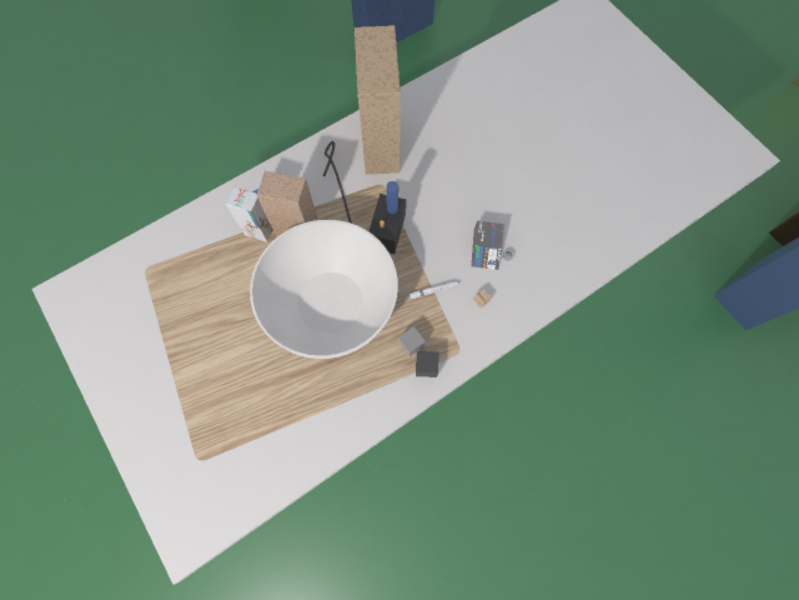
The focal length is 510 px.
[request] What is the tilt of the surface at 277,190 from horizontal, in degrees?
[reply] 0 degrees.
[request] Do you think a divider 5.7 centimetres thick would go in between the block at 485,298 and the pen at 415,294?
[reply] No.
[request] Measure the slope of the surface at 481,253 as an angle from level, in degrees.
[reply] 25 degrees.
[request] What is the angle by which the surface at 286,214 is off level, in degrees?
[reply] 90 degrees.
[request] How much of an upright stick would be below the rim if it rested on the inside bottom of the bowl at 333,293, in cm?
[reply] 7.7 centimetres.
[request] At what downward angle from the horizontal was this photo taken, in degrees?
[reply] 71 degrees.
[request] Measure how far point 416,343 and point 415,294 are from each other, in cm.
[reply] 8.8 centimetres.
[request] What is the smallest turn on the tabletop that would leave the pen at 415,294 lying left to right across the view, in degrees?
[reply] 17 degrees.
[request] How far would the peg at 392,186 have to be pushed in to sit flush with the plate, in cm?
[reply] 6.6 centimetres.
